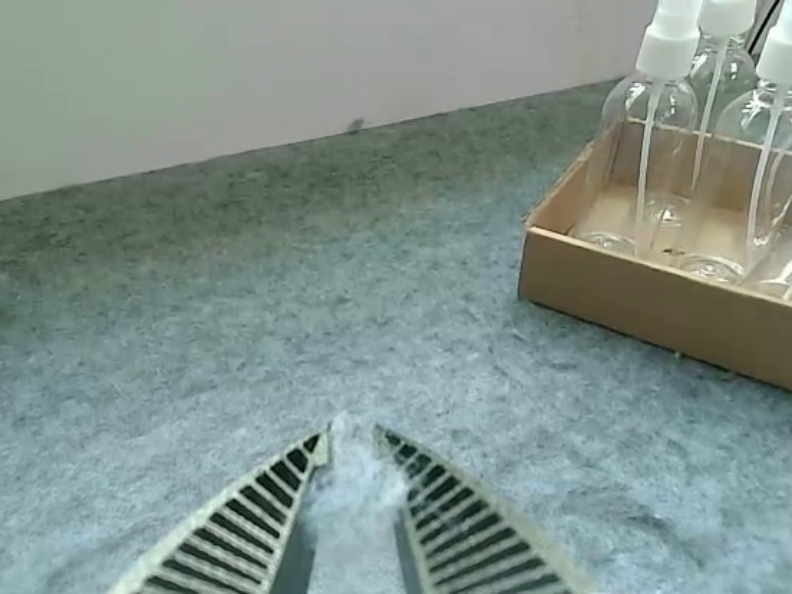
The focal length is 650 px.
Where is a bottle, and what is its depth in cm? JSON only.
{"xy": [650, 106], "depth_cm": 29.1}
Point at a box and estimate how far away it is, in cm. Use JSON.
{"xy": [765, 337], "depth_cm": 26.9}
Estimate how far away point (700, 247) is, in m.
0.36
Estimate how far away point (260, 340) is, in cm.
30.8
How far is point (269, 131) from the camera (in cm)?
45.7
